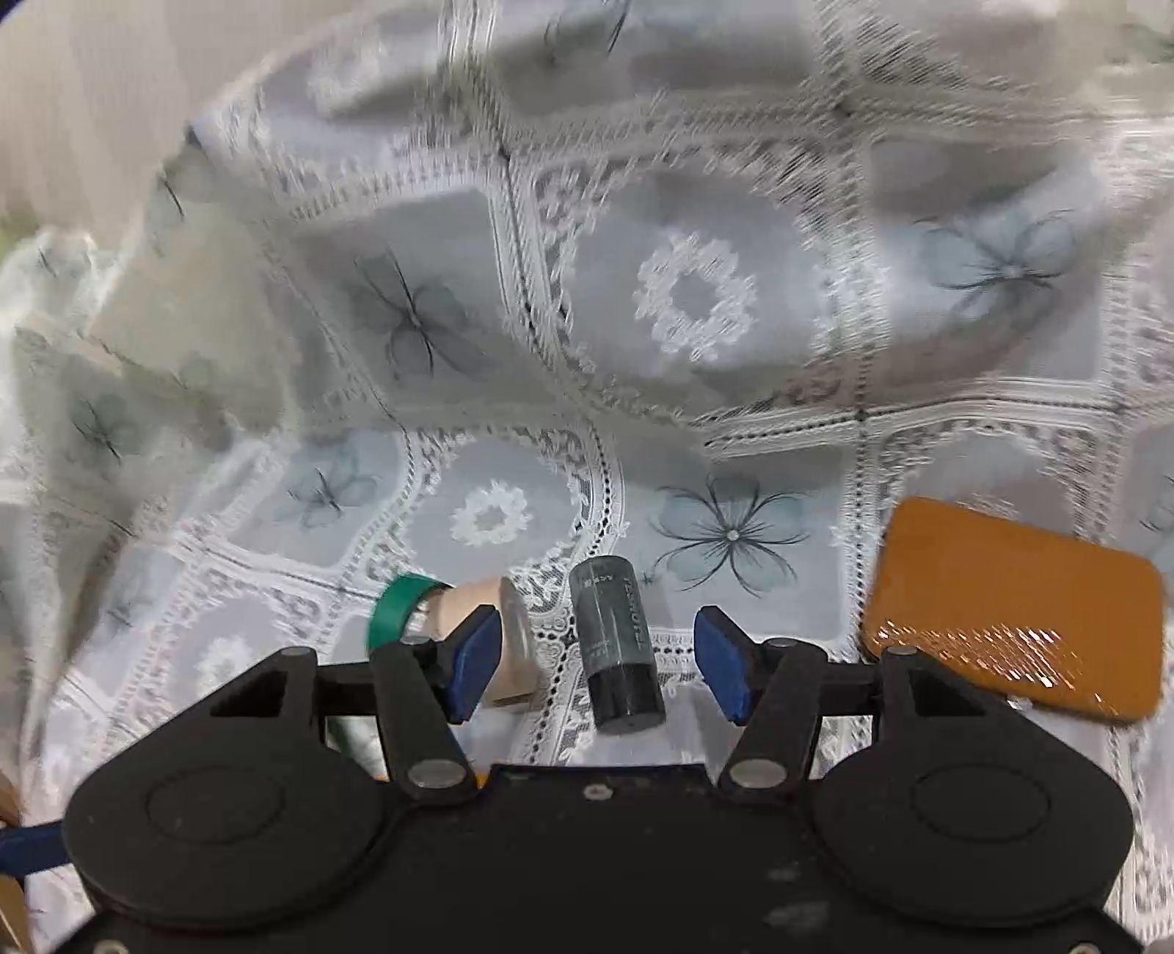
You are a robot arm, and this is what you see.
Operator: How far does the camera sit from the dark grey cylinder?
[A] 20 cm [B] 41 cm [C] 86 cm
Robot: A
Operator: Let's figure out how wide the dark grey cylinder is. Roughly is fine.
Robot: 3 cm
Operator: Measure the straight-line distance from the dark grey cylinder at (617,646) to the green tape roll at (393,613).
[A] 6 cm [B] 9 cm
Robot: B
